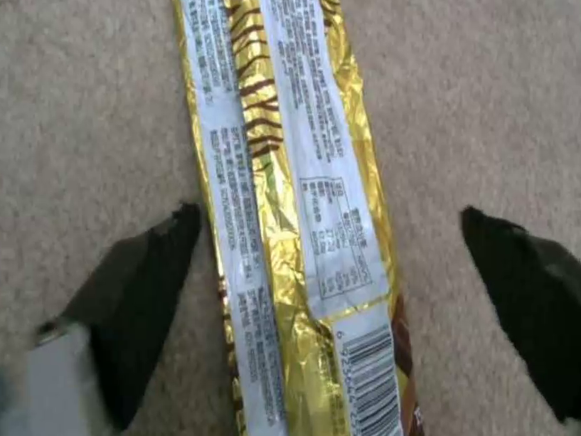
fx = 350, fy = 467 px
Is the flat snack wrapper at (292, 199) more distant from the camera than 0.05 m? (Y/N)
Y
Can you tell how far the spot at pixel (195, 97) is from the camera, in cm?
12 cm
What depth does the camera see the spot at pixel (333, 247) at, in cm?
12 cm
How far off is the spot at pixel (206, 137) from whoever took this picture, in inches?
5 in
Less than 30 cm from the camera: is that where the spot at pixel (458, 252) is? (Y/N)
Y
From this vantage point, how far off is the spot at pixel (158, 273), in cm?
9 cm
